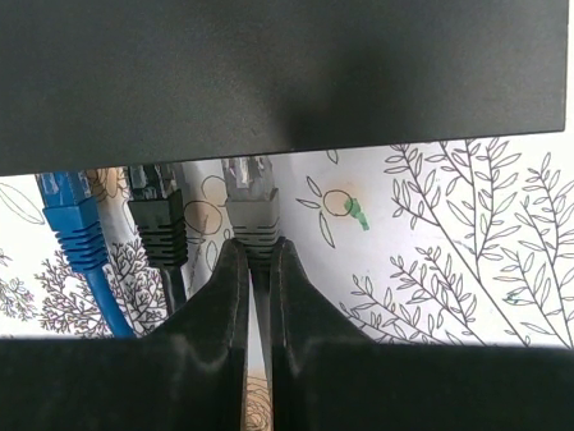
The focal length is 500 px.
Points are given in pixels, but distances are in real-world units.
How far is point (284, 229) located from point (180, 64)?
5.9 cm

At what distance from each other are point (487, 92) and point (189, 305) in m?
0.074

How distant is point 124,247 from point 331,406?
0.142m

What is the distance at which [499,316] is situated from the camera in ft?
0.482

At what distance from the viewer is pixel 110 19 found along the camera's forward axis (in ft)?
0.365

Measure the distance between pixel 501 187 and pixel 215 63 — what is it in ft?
0.264

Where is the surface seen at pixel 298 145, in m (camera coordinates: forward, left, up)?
(0.116, -0.003, 0.016)

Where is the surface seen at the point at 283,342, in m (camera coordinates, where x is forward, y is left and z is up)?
(0.077, 0.001, -0.019)

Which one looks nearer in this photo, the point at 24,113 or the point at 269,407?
the point at 24,113

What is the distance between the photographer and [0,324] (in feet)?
0.622

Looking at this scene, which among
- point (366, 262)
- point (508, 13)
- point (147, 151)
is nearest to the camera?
point (508, 13)

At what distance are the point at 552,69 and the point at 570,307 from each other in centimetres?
7.3

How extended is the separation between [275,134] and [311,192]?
32 millimetres

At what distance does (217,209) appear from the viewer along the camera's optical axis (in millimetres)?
152

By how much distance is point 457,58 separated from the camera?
0.103 m

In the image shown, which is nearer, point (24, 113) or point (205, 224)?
point (24, 113)

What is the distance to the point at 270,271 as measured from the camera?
0.423 ft

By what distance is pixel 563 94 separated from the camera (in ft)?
0.335

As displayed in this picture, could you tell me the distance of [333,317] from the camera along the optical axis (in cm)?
9.0

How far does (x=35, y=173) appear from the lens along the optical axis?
130 millimetres

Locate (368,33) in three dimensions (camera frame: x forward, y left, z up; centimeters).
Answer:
(10.4, -1.7, 3.8)

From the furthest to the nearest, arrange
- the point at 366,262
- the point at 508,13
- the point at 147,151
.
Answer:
1. the point at 366,262
2. the point at 147,151
3. the point at 508,13

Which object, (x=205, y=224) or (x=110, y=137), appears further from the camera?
(x=205, y=224)
